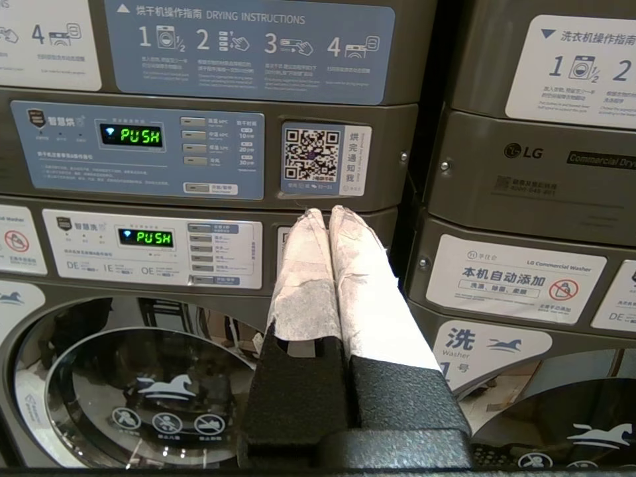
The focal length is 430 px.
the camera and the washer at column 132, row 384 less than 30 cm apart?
no

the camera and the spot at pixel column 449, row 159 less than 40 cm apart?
no

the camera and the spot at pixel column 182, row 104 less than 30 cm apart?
no

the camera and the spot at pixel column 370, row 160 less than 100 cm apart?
yes

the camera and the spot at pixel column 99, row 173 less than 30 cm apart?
no

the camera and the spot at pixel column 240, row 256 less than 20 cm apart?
no

